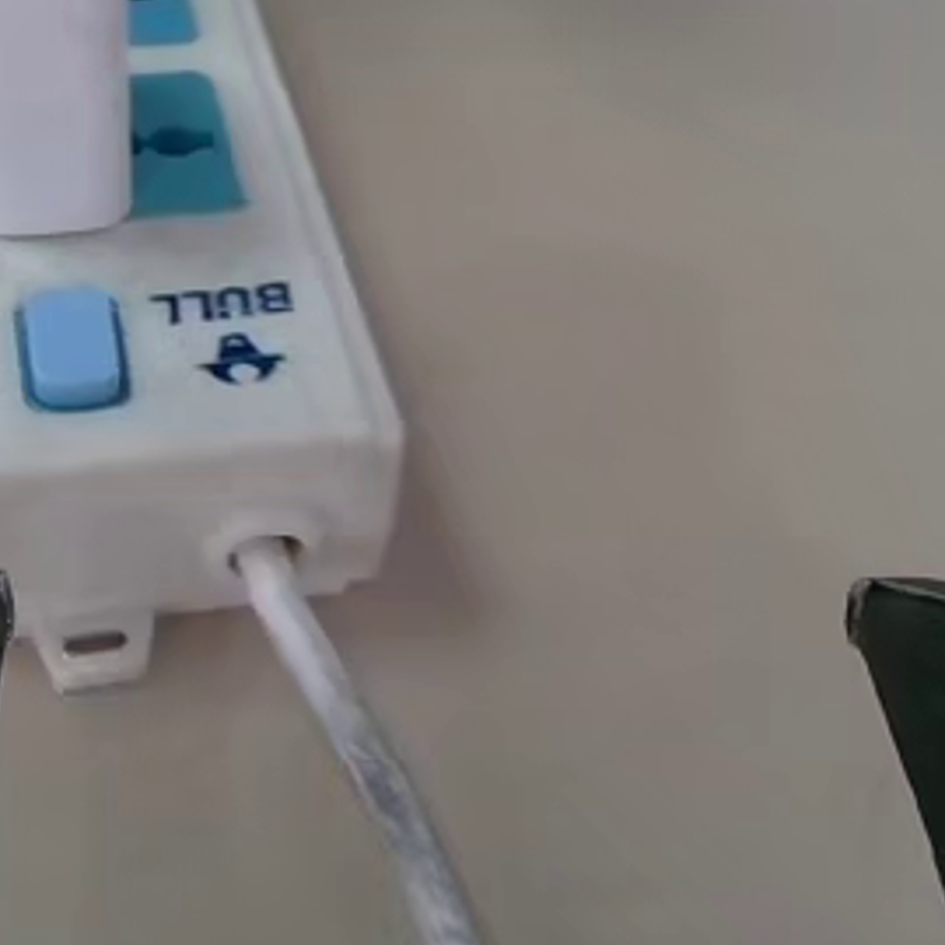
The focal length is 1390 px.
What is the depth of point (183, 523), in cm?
17.2
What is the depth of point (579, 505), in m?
0.217
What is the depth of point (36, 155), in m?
0.181
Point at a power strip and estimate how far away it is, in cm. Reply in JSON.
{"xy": [152, 390], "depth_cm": 17.3}
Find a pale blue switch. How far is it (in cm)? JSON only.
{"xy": [68, 323], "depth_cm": 17.4}
